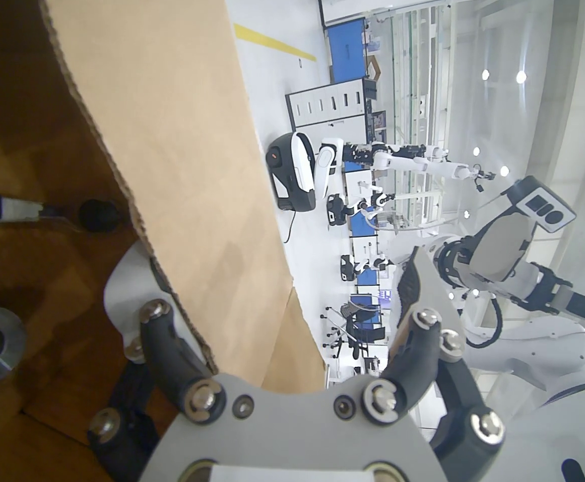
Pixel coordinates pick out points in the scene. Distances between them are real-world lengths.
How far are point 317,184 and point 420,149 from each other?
91.2 centimetres

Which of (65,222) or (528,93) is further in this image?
(528,93)

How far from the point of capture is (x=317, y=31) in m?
4.335

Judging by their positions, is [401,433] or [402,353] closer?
[401,433]

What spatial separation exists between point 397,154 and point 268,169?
1.083 meters

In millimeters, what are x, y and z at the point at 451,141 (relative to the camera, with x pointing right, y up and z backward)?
(3936, 2490, -5770)

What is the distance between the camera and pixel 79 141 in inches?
6.86

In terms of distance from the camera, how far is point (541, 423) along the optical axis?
0.300 metres

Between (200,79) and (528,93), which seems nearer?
(200,79)

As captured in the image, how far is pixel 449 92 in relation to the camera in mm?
5242

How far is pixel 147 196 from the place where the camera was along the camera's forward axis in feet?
0.272

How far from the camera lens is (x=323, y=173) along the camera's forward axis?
85.24 inches

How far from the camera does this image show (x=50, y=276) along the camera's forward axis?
168 millimetres

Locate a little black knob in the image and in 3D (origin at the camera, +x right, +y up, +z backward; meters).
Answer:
(98, 215), at (-0.151, 0.020, -0.183)

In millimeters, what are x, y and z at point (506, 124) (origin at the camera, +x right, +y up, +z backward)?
(4481, 2465, -4689)

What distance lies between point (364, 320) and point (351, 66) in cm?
549.4

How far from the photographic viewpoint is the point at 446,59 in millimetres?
4955

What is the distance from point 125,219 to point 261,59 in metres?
2.601
